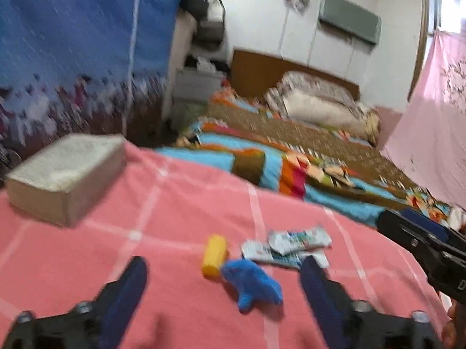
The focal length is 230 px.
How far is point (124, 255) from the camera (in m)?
0.153
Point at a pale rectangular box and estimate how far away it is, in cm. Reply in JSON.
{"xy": [68, 180], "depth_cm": 16.3}
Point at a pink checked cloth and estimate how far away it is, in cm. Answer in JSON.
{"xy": [188, 336], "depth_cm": 11.4}
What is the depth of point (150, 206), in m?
0.204
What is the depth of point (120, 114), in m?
0.963
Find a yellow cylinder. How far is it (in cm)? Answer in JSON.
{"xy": [214, 256], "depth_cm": 15.5}
